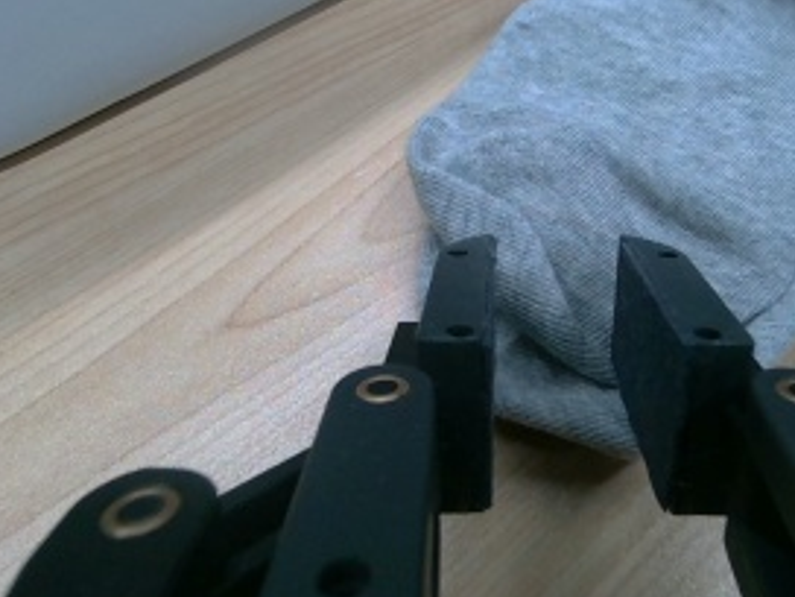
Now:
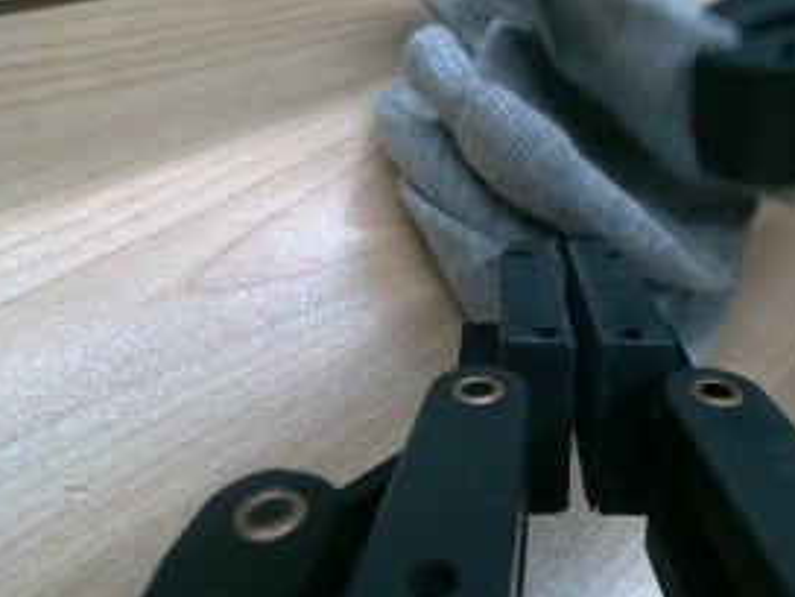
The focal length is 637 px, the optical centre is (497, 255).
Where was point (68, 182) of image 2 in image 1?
[133, 256]
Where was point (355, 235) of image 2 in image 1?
[372, 250]
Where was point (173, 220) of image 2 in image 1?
[215, 270]
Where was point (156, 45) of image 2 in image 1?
[196, 124]
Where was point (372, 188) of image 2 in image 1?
[387, 203]
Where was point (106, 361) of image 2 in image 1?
[165, 399]
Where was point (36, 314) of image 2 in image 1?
[112, 369]
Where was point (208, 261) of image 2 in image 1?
[244, 300]
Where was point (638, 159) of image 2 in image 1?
moved
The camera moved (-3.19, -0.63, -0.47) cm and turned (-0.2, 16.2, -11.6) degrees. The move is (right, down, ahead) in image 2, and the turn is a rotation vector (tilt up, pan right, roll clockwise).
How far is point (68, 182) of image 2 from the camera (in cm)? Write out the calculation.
In image 1: (133, 256)
Lens distortion: small
With the camera's turn undone = (133, 256) rotated by (0.2, -16.2, 11.6) degrees = (-150, 141)
Shift in x = -150 - 68 = -218 px
Pixels from centre = -150 - 497 = -647 px
Depth = (focal length * move right - pixels from centre * move ahead) / shift = (637 * (-3.19) - (-647) * (-0.47)) / (-218) = (-2032.03 - 304.09) / (-218) = -2336.12 / (-218) = 10.7 cm
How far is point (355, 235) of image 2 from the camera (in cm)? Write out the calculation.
In image 1: (372, 250)
Lens distortion: small
With the camera's turn undone = (372, 250) rotated by (0.2, -16.2, 11.6) degrees = (174, 200)
Shift in x = 174 - 355 = -181 px
Pixels from centre = 174 - 497 = -323 px
Depth = (focal length * move right - pixels from centre * move ahead) / shift = (637 * (-3.19) - (-323) * (-0.47)) / (-181) = (-2032.03 - 151.81) / (-181) = -2183.84 / (-181) = 12.1 cm
